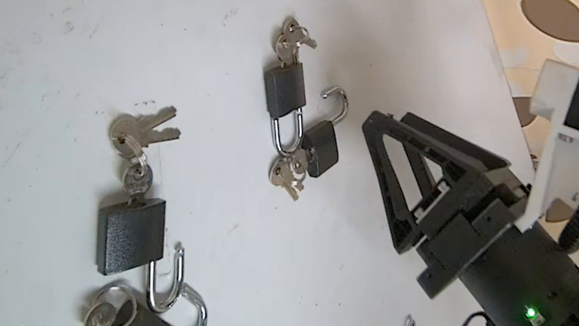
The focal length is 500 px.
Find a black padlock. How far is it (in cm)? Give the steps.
Pixel: (133, 222)
Edge pixels: (97, 236), (163, 236)
Span in the image = 163 − 97 = 66 px
True span ≈ 3.1 cm
Depth = focal length × true span / span in the image = 500 × 3.1 / 66 = 23.5 cm
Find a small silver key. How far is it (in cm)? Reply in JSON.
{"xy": [293, 37], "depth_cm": 34.7}
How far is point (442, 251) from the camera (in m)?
0.27
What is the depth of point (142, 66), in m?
0.25
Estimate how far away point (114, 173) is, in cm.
24.4
